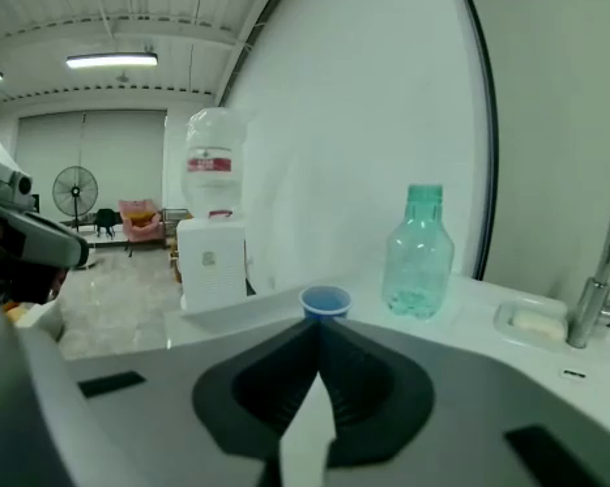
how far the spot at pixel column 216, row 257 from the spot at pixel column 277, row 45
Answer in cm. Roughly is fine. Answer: 154
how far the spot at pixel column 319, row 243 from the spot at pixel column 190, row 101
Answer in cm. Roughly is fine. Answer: 420
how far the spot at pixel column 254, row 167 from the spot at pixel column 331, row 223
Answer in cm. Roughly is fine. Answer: 114
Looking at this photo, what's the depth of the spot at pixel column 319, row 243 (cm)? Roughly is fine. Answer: 83
